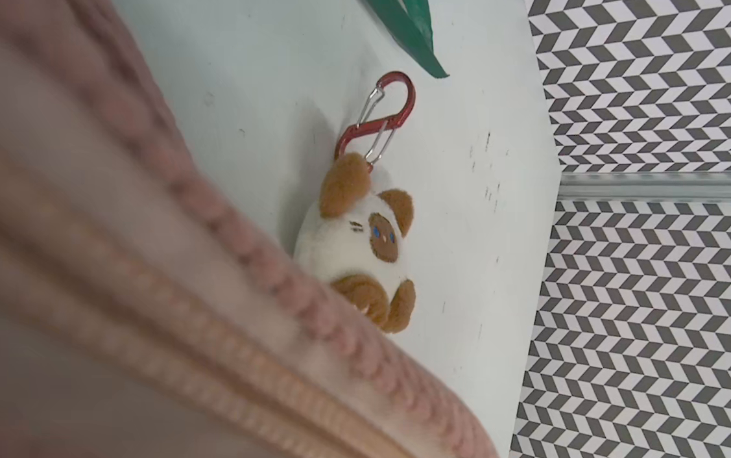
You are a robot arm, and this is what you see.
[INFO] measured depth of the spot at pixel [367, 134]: 28.3 centimetres
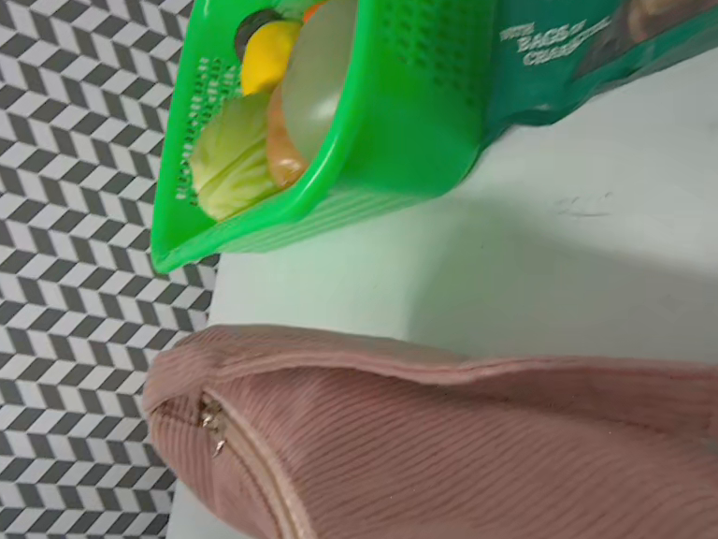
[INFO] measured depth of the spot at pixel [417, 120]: 27.1 centimetres
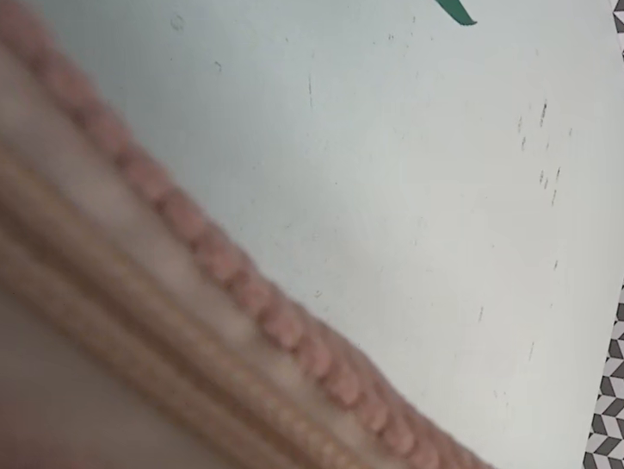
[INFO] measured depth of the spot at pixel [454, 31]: 38.6 centimetres
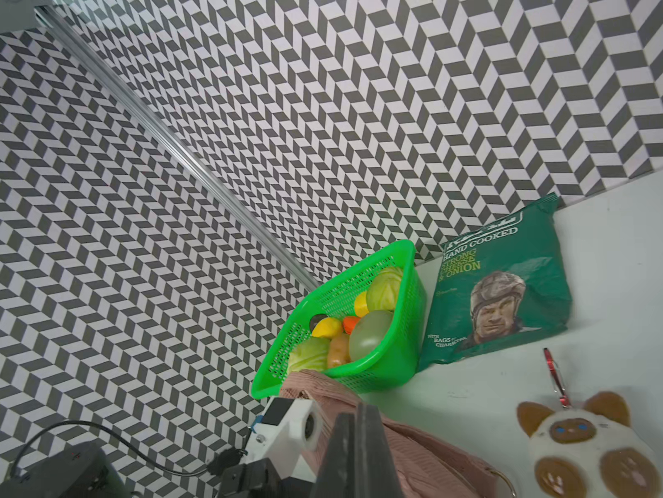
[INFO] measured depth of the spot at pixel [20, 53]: 58.0 centimetres
